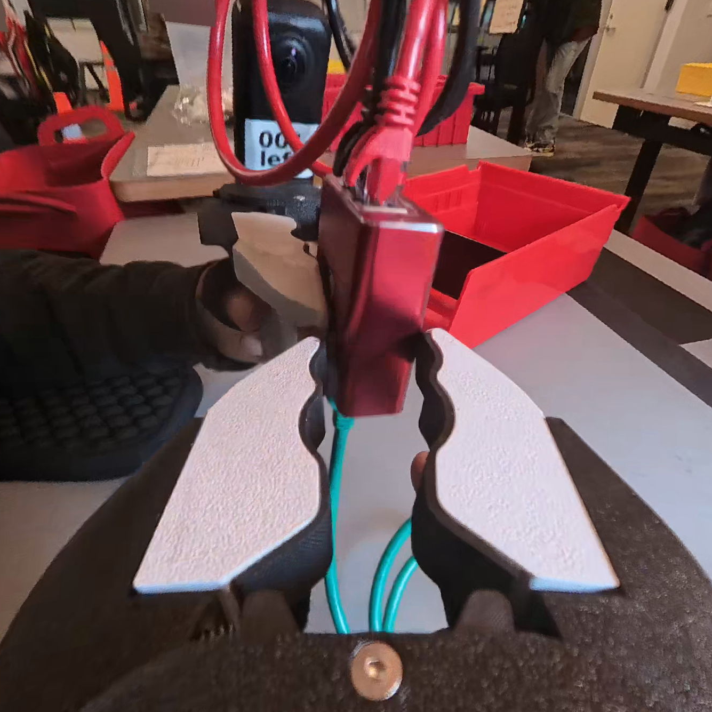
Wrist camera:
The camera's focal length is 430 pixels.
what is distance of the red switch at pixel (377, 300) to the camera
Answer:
12.0 cm.
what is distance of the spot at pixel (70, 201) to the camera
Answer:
68.1 cm.
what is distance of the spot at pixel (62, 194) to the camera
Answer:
67.5 cm.
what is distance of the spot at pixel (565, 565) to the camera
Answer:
6.2 cm.
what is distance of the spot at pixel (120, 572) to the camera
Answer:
6.5 cm.
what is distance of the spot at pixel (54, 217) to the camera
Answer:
70.0 cm.
